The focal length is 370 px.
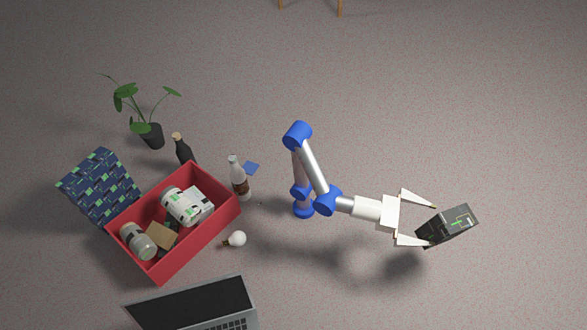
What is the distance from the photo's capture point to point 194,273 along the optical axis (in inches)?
49.59

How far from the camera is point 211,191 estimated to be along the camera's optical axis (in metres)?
1.465

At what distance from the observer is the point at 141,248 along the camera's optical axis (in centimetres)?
116.2

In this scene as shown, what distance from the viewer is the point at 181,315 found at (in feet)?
3.565

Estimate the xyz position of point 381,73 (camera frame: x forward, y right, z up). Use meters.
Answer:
(1.860, 0.445, 0.465)

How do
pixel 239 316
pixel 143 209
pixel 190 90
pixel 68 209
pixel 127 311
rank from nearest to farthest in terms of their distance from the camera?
pixel 127 311 → pixel 239 316 → pixel 143 209 → pixel 68 209 → pixel 190 90

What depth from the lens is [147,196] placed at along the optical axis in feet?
4.391

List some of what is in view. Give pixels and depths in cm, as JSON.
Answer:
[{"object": "bulb", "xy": [235, 239], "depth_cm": 127.3}, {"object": "jar", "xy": [138, 241], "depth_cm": 118.3}, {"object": "box", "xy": [161, 235], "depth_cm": 125.5}]

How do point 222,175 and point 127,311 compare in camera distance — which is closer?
point 127,311

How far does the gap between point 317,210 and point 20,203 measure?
125.5cm

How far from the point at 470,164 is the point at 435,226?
597 mm

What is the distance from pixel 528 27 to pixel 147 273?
2.241m

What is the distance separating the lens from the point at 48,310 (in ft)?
3.974

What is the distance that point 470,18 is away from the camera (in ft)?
6.941

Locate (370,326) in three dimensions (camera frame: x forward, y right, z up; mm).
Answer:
(1119, 234, -491)

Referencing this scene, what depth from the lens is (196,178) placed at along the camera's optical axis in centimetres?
149.6

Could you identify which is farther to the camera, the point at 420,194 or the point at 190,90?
the point at 190,90

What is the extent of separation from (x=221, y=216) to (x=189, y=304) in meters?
0.332
